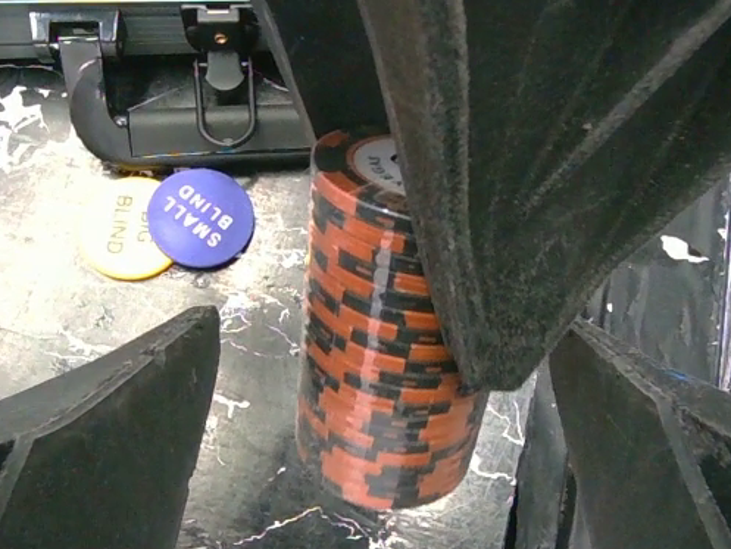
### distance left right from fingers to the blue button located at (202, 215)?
left 8.4 cm

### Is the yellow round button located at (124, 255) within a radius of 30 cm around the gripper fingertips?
yes

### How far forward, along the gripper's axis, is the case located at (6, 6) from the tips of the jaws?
16.3 cm

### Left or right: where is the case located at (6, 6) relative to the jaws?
left

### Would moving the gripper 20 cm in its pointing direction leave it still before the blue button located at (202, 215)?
no

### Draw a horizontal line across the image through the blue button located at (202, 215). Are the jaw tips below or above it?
below

